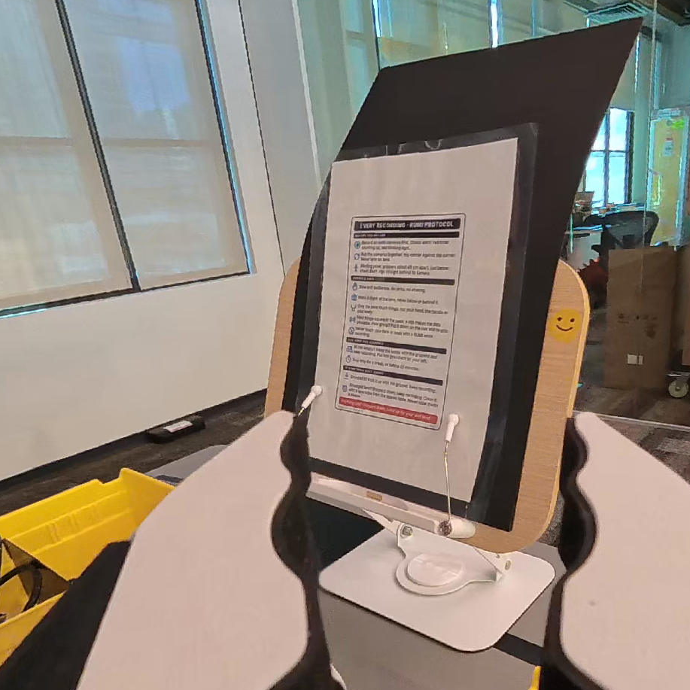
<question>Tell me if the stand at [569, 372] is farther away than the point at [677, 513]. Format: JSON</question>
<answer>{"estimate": true}</answer>
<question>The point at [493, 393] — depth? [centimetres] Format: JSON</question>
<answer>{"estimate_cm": 47}</answer>
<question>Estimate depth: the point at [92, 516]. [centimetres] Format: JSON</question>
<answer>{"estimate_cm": 75}</answer>
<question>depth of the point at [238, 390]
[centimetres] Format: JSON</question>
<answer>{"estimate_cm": 384}</answer>
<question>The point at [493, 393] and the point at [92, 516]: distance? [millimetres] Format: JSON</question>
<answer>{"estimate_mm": 525}</answer>
